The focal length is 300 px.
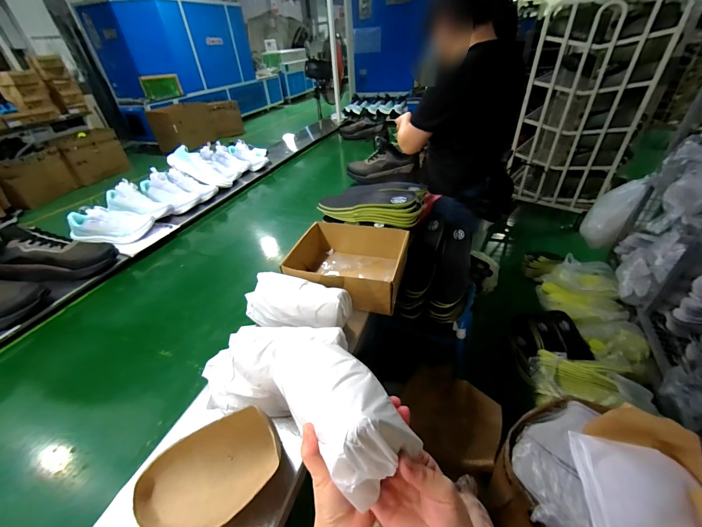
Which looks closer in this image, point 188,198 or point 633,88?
point 188,198

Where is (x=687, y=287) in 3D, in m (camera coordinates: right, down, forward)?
(1.253, 0.088, 1.101)

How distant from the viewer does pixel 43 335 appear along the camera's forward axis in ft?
2.36

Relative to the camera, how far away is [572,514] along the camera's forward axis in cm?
56.0

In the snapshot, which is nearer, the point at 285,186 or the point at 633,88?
the point at 285,186

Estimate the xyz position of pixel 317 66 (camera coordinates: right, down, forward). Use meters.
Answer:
(-0.241, -1.435, 2.153)

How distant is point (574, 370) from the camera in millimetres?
1019

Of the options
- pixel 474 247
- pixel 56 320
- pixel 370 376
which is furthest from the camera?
pixel 474 247

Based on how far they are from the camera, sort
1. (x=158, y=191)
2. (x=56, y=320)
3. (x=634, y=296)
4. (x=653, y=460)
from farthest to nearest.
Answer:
(x=634, y=296), (x=158, y=191), (x=56, y=320), (x=653, y=460)

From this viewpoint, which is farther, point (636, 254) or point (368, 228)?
point (636, 254)

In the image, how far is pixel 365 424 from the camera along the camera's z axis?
259mm

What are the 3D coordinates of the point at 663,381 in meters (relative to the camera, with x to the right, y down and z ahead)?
(1.070, 0.405, 1.012)

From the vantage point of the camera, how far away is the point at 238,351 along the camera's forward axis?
48.2 centimetres

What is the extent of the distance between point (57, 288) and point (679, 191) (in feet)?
6.37

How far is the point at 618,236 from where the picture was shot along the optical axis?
148.4cm

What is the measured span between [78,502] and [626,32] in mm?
2470

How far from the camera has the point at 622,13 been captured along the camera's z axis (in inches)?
54.91

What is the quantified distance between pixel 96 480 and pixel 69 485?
37mm

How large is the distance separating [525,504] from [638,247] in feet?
4.43

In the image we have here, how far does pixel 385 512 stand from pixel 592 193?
7.306 ft

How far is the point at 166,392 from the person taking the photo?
0.58 metres

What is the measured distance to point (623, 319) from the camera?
1.25 meters

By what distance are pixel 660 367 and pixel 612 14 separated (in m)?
1.62
